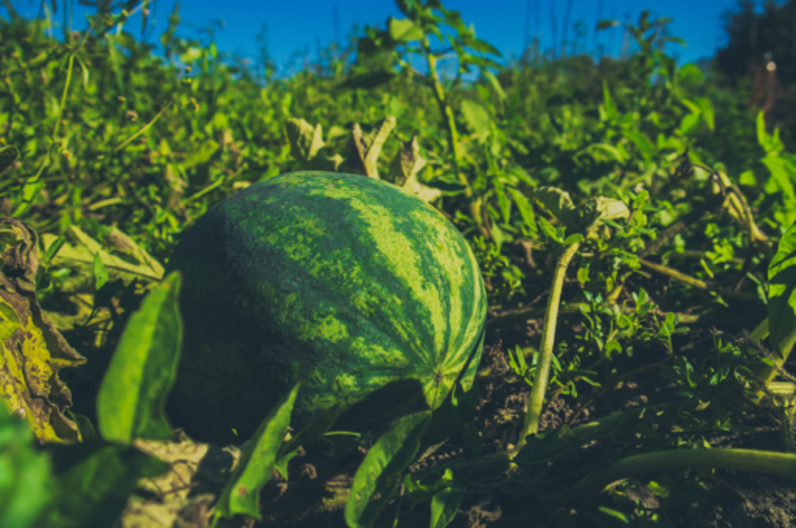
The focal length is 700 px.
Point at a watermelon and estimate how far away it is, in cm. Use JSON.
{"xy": [321, 300], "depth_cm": 54.4}
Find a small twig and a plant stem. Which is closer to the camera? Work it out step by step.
Small twig: at (697, 281), depth ≈ 77.8 cm
Plant stem: at (546, 347), depth ≈ 59.9 cm
Compare the depths: 59.9 < 77.8
Closer to the camera: plant stem
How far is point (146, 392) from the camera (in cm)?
36.7
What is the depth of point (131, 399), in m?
0.364
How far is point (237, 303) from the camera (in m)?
0.553
